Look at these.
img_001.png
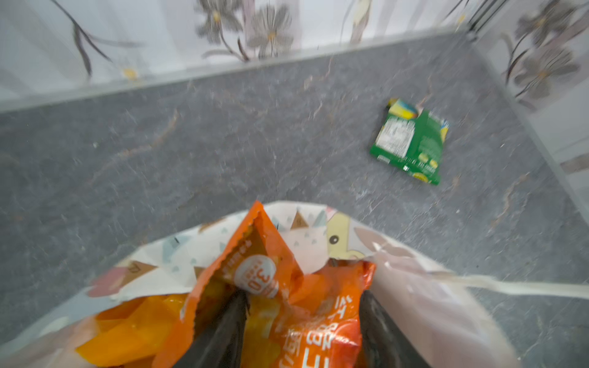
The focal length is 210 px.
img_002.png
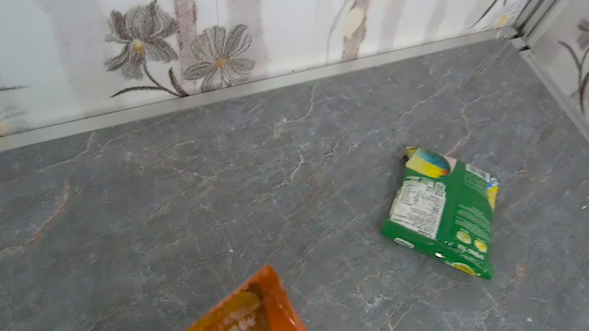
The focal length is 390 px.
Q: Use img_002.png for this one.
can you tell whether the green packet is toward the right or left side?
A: right
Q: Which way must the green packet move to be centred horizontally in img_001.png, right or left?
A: left
